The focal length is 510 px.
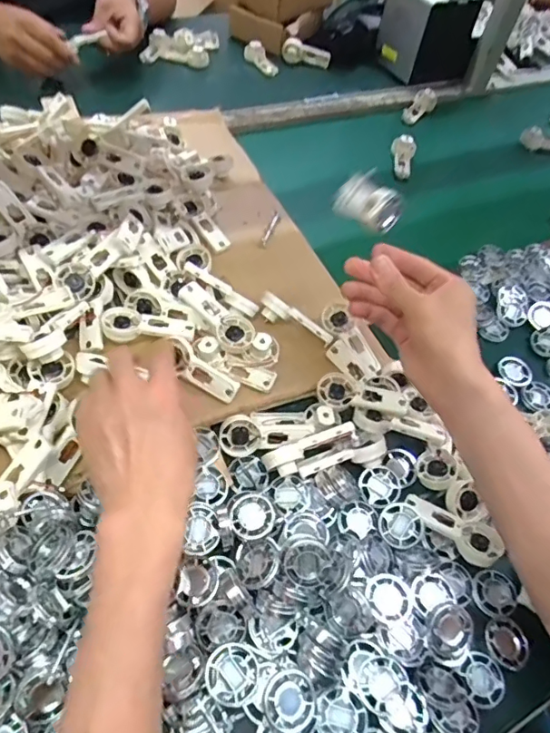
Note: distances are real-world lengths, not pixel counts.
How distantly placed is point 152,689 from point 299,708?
0.395 ft

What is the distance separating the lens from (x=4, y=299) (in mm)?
481

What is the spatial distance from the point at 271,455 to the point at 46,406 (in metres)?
0.209

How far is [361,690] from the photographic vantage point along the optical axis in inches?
15.73

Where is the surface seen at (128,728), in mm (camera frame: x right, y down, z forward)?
(-85, 209, 297)

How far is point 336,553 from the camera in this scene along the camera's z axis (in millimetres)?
444

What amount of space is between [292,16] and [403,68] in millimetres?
233

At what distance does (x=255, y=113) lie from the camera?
2.857ft

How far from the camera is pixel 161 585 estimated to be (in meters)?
0.342

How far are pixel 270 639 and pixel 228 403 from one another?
214 millimetres

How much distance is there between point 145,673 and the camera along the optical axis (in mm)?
315

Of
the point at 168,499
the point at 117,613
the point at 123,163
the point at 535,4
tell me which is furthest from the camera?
the point at 535,4

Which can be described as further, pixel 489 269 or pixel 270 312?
pixel 489 269

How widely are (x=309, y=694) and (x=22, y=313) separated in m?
0.414

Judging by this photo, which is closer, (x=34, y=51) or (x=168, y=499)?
(x=168, y=499)

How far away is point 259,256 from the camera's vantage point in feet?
2.226

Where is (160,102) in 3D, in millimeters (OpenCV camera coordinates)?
(-214, -494, 959)

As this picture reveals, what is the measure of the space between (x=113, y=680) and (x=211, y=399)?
0.862ft

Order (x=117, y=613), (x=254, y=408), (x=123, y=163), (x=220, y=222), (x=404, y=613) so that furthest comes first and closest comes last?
1. (x=220, y=222)
2. (x=123, y=163)
3. (x=254, y=408)
4. (x=404, y=613)
5. (x=117, y=613)

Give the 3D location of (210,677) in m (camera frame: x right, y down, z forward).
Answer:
(-0.048, 0.232, 0.382)

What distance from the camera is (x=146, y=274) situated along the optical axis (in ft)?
1.842

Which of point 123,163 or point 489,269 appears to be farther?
point 489,269

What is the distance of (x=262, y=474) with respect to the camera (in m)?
0.497
